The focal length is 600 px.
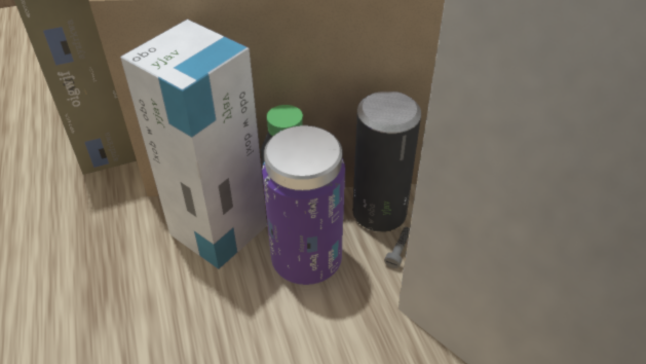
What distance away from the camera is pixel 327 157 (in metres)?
0.452

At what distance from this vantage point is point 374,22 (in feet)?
1.583

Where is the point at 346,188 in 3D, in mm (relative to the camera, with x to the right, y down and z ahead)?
(24, 7, 618)

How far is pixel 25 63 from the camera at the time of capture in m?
0.776

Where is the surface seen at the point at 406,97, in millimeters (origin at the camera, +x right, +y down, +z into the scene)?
(70, -72, 507)

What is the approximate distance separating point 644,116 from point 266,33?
30.1 centimetres

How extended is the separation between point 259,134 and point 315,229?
0.128m

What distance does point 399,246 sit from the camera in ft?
1.811

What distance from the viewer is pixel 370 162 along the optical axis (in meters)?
0.513

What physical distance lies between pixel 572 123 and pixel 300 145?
0.217 metres

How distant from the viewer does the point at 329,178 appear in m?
0.449

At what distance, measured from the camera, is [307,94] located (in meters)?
0.530

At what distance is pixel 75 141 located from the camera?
600mm
